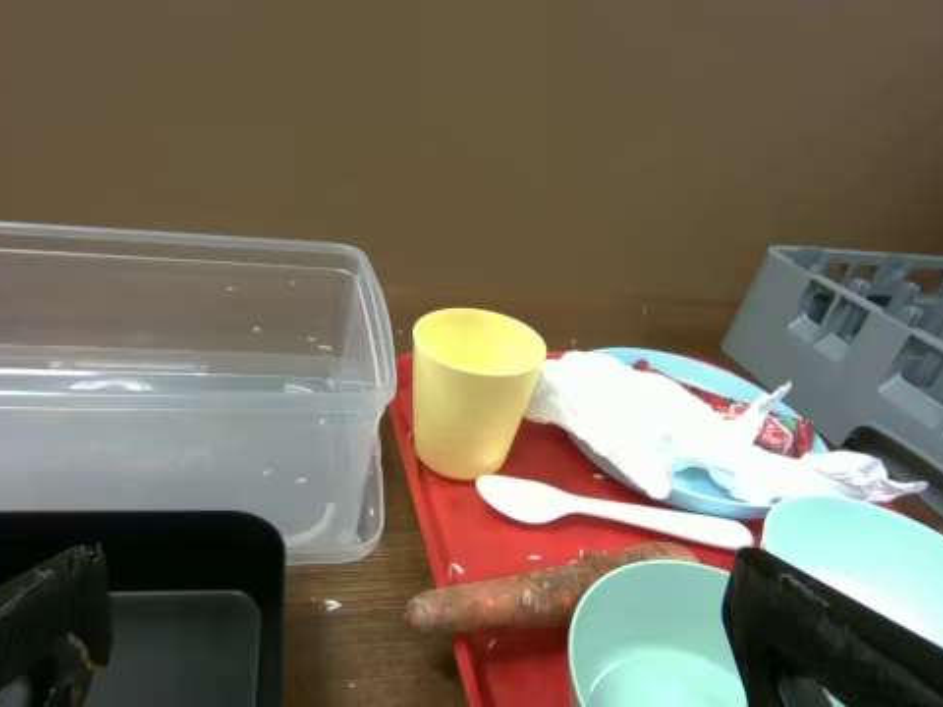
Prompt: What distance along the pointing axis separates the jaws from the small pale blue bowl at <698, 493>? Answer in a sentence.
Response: The gripper's remaining advance to be level with the small pale blue bowl at <698, 493> is 24.4 cm.

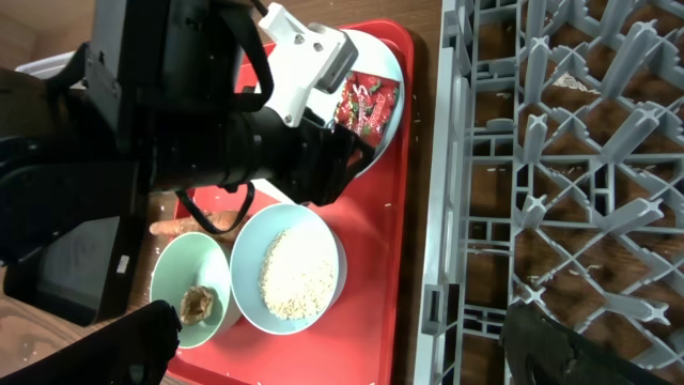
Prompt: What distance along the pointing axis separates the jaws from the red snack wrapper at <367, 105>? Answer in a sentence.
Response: The gripper's remaining advance to be level with the red snack wrapper at <367, 105> is 28.4 cm.

